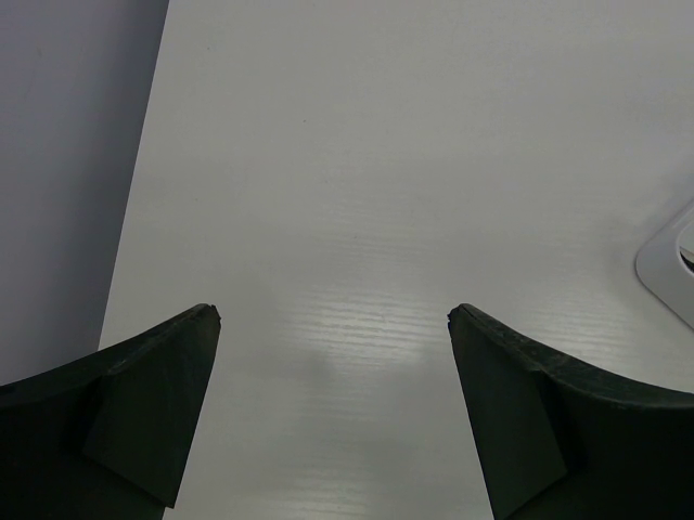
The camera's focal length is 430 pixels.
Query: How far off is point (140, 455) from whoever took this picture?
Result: approximately 0.096 m
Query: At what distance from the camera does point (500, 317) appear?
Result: approximately 0.242 m
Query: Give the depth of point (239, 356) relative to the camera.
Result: approximately 0.252 m
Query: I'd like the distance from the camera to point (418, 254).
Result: approximately 0.256 m
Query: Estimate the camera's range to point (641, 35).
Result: approximately 0.273 m
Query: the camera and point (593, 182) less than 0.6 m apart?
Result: yes
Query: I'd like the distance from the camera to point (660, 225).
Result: approximately 0.244 m
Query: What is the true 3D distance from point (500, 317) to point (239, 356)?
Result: approximately 0.154 m
